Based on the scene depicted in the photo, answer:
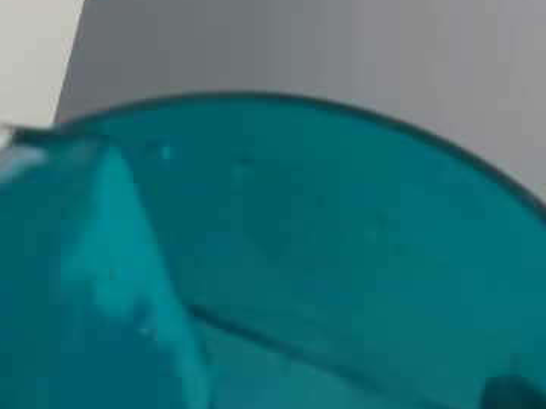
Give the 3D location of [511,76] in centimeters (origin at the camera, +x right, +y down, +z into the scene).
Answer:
(9.5, -5.2, 37.7)

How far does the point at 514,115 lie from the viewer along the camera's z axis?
1.235 feet

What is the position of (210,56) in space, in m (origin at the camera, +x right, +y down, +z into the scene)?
(-0.028, -0.065, 0.405)

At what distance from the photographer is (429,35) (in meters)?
0.38

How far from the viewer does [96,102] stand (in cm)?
43.0

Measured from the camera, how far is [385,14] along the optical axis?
0.39 metres

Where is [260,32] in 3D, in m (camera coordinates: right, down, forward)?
(-0.005, -0.074, 0.397)

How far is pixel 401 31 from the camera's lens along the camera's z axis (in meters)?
0.39

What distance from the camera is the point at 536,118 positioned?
14.75 inches

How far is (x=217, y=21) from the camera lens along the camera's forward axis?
402 mm

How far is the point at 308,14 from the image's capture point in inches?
15.43

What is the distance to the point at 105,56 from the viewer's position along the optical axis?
425 millimetres
